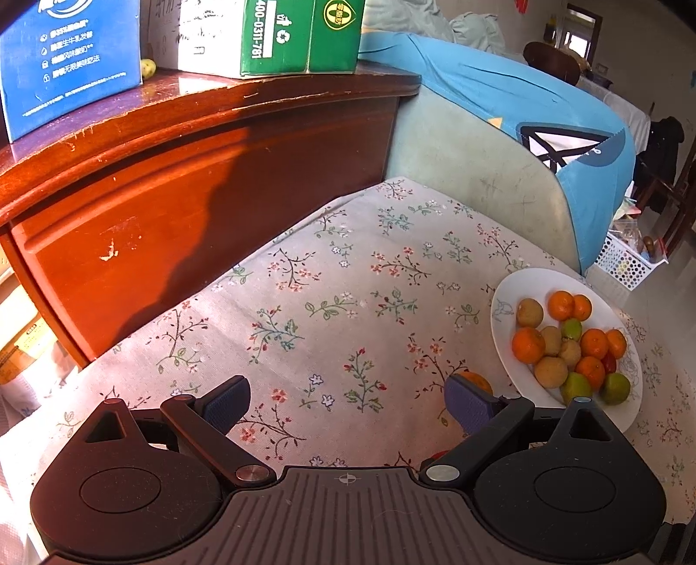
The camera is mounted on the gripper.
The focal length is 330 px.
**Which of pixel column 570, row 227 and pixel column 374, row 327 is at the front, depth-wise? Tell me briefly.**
Pixel column 374, row 327 is the nearer one.

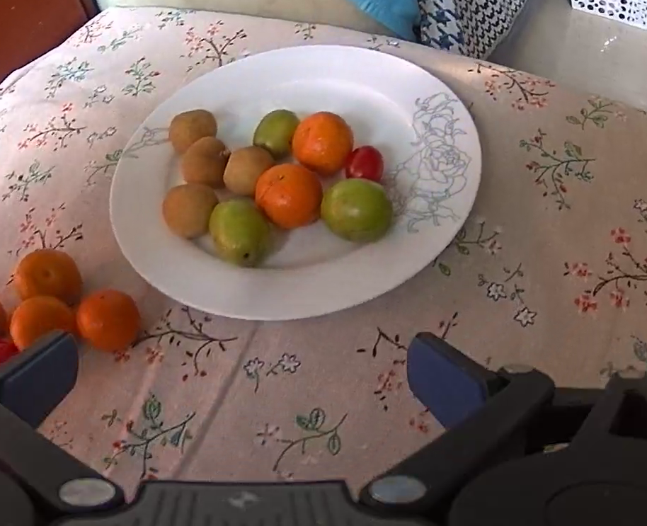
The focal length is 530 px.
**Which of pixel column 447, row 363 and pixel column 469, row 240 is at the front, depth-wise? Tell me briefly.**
Pixel column 447, row 363 is the nearer one.

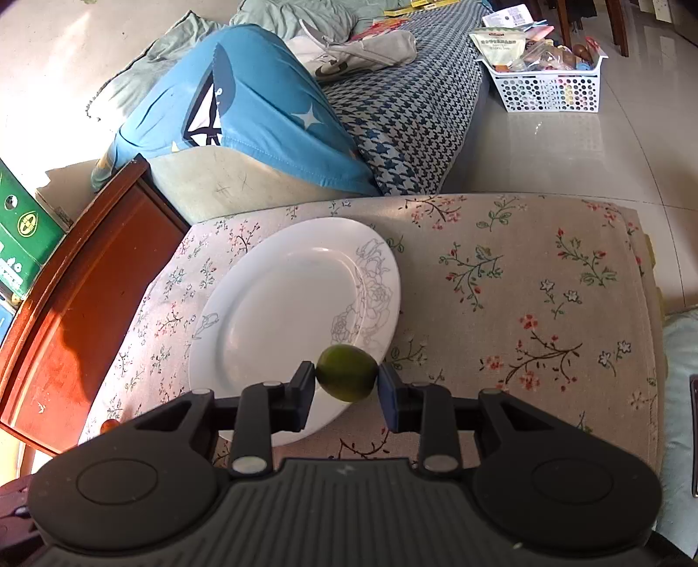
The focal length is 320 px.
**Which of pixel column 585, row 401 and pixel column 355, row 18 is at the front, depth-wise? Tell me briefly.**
Pixel column 585, row 401 is the nearer one.

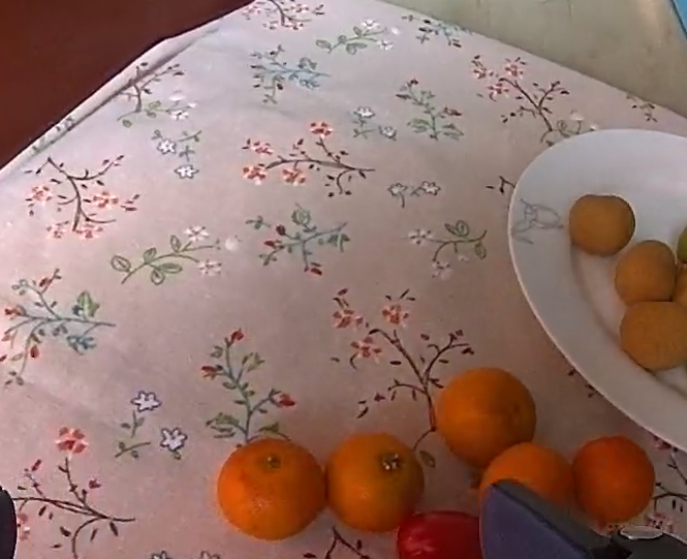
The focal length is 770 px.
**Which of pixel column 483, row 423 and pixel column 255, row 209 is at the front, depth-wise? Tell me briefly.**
Pixel column 483, row 423 is the nearer one.

